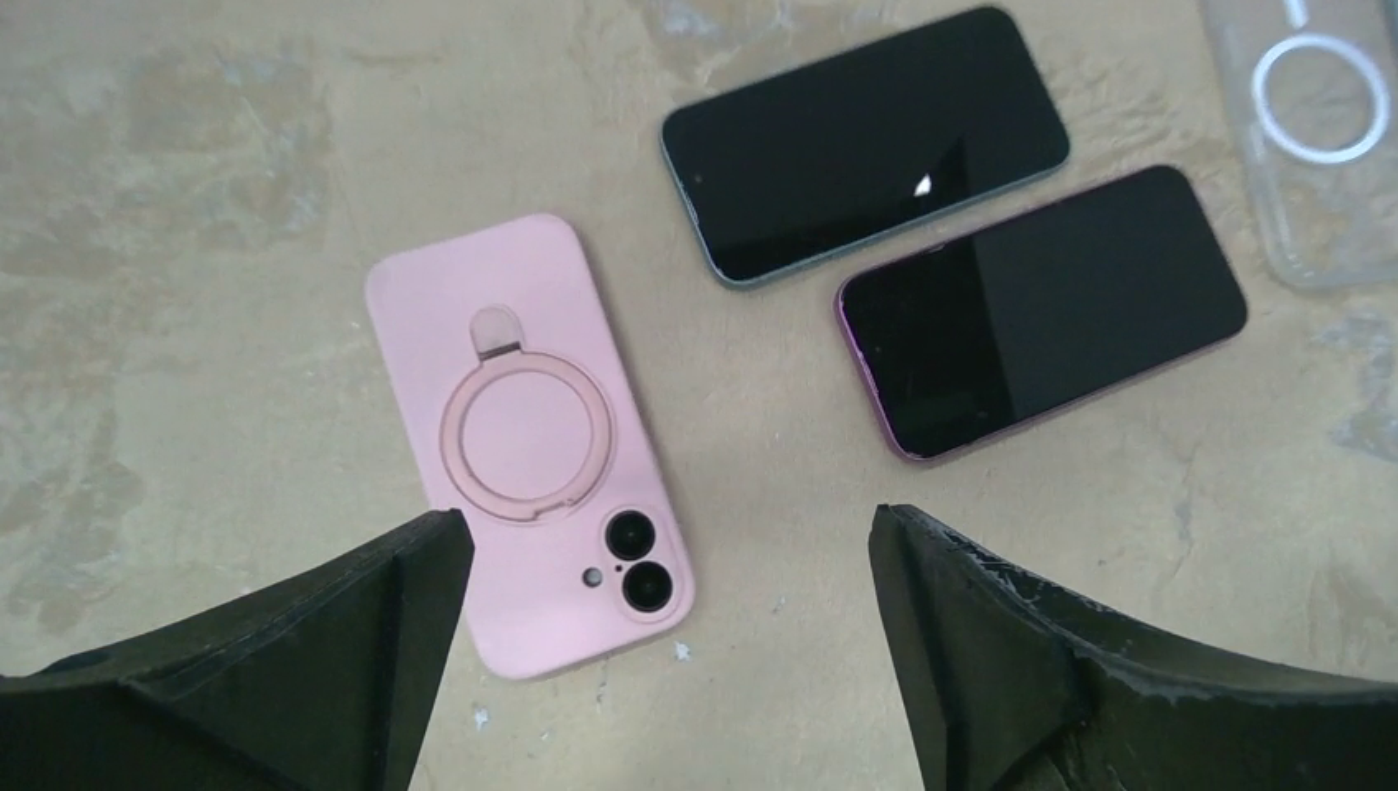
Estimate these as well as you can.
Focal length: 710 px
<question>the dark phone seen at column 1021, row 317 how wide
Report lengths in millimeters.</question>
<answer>68 mm.</answer>
